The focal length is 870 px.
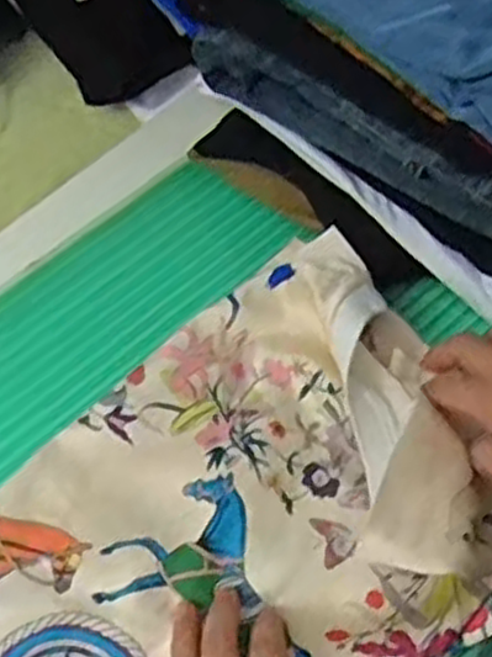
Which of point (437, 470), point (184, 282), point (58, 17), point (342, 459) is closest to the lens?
point (437, 470)

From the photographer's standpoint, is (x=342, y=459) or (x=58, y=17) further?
(x=58, y=17)

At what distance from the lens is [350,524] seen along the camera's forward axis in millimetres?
496

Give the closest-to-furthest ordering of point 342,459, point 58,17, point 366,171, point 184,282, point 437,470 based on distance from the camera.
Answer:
point 437,470 < point 342,459 < point 366,171 < point 184,282 < point 58,17

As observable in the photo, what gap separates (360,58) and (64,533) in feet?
1.057

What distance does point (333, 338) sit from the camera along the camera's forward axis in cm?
52.0

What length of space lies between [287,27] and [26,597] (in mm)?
360

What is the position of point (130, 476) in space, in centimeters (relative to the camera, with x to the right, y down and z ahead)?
(-6.6, 8.6, 52.2)

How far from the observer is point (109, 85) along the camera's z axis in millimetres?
707

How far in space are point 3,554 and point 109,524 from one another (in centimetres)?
5.8

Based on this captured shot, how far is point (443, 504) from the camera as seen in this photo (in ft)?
1.499

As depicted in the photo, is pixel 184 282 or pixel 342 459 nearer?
pixel 342 459

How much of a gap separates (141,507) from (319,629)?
0.123 meters

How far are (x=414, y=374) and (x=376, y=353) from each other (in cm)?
2.8

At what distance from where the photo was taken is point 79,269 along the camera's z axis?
24.89 inches

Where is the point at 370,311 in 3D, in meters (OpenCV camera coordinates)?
(0.076, -0.010, 0.524)

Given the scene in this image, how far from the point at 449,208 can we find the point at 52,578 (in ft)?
1.042

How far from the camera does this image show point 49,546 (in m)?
0.503

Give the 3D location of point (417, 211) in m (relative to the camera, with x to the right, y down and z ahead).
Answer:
(0.112, -0.076, 0.560)

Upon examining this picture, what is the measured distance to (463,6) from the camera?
1.650 ft

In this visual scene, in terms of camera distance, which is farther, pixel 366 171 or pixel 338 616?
pixel 366 171

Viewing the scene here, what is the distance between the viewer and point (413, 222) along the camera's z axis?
1.844ft

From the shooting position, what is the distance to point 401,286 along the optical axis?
23.02 inches
